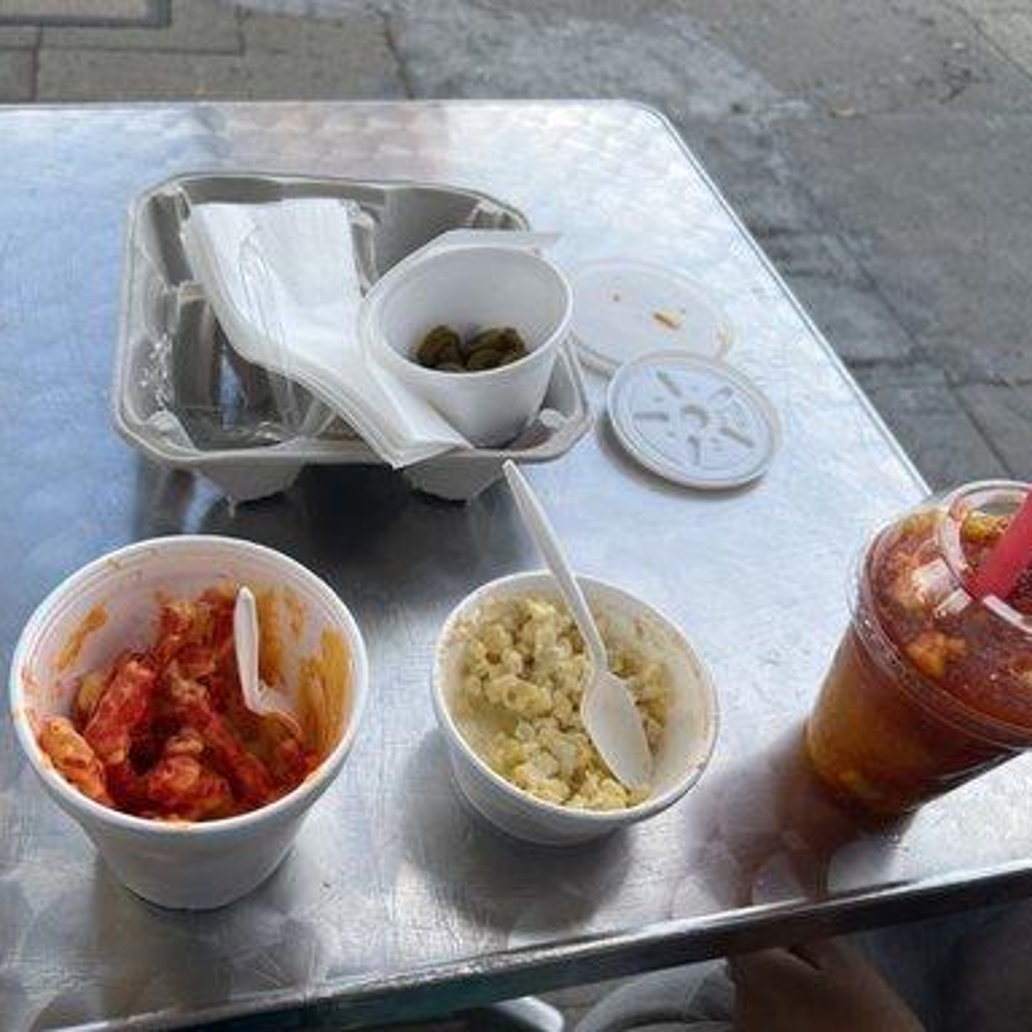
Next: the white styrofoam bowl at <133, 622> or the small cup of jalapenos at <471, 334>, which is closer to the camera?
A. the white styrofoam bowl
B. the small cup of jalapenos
A

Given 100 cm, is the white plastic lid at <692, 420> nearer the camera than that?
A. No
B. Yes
B

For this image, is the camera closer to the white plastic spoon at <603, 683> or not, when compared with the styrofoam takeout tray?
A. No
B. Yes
B

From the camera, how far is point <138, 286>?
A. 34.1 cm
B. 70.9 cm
B

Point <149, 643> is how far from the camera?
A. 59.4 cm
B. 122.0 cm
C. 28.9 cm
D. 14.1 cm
A

